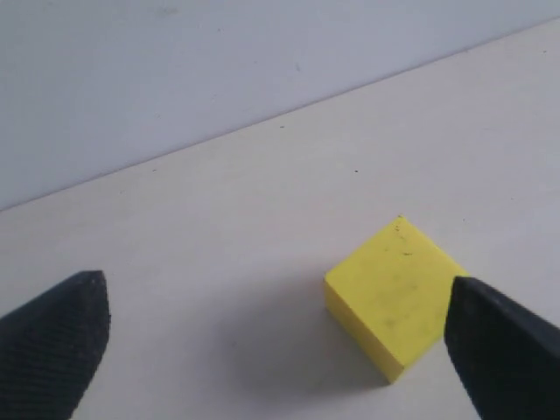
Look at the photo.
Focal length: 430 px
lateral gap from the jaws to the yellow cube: 5.4 cm to the right
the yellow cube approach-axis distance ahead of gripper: 8.7 cm
